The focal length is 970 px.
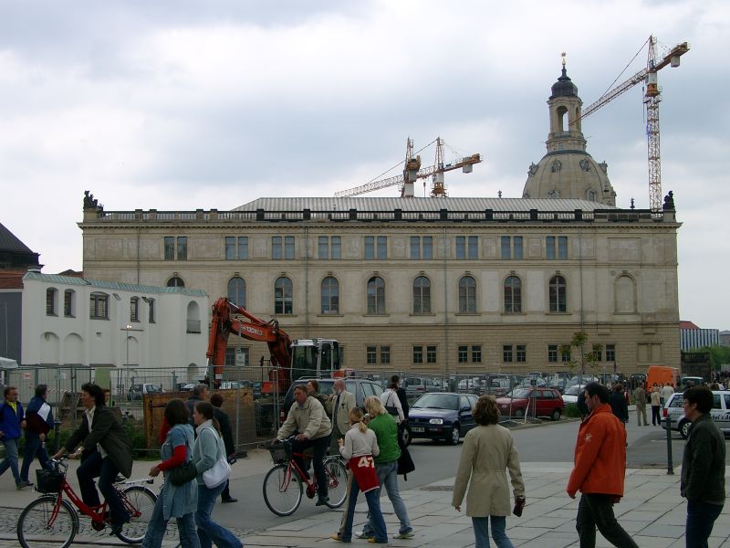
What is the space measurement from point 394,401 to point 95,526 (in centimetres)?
964

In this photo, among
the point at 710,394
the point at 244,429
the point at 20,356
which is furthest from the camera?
the point at 20,356

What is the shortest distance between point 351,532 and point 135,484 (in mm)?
2727

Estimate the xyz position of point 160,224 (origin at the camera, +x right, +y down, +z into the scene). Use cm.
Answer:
(-1666, -404, 7869)

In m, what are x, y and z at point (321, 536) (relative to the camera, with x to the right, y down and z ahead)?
(-0.56, 3.38, 12.45)

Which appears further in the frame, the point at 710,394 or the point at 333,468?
the point at 333,468

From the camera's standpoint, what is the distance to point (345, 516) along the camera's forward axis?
11938 millimetres

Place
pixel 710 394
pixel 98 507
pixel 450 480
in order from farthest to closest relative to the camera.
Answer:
pixel 450 480 > pixel 98 507 > pixel 710 394

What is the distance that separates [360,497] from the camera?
1612 centimetres

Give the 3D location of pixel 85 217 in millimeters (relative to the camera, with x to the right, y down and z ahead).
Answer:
(-22705, -4556, 78562)

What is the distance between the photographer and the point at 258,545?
11.8 metres

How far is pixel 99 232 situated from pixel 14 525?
67276 mm

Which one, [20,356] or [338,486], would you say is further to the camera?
[20,356]

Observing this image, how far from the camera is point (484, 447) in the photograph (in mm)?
9430

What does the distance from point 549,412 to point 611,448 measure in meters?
32.3

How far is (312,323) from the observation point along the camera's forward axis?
79188 mm

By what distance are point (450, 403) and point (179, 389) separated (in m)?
8.20

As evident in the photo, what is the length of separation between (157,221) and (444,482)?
63779mm

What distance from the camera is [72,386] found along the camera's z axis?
76.0 ft

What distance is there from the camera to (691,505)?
8648mm

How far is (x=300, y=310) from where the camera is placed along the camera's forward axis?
79125 mm

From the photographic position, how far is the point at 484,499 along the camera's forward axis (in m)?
9.32

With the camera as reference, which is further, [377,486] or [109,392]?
[109,392]
